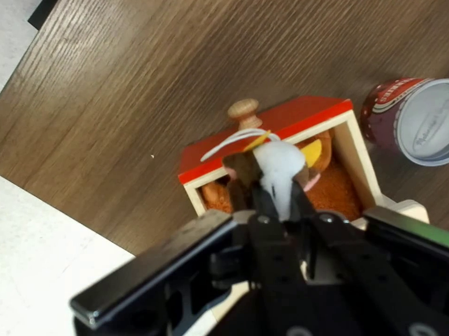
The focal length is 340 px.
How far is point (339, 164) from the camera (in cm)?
24.7
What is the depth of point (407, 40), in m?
0.30
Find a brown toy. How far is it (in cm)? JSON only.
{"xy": [245, 170], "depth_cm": 17.2}
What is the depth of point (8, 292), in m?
1.11
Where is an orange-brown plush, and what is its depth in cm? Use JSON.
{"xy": [334, 195], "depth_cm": 24.3}
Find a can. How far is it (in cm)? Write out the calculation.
Pixel: (441, 122)
Edge pixels: (420, 165), (421, 78)
Span in pixels = √((421 - 420)² + (165 - 78)²) = 87 px
Actual span ≈ 6.6 cm
Distance = focal length × actual span / span in pixels = 340 × 6.6 / 87 = 25.8 cm
